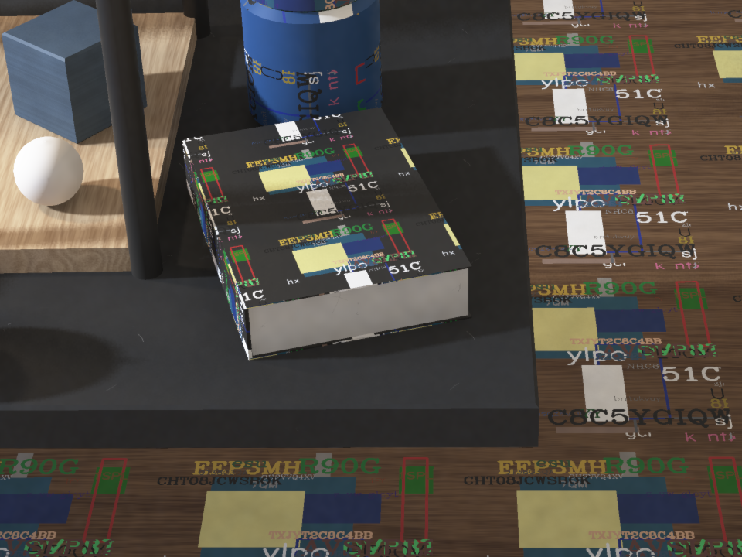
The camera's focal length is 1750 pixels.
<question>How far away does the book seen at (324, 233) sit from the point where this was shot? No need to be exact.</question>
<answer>It's 99cm away.</answer>
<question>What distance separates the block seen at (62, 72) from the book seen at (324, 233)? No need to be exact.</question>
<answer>Looks like 22cm.</answer>
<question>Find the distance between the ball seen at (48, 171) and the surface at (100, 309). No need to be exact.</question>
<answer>Estimated: 9cm.</answer>
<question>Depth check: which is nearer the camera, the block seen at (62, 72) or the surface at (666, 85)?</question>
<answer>It's the block seen at (62, 72).</answer>
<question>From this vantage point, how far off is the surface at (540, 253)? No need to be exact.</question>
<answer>Approximately 227cm.</answer>
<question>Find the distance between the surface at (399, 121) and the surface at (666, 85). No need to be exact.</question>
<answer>Estimated: 153cm.</answer>
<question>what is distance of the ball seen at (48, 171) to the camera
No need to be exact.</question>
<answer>Somewhere near 103cm.</answer>
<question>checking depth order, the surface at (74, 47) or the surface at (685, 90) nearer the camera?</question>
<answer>Closer: the surface at (74, 47)</answer>
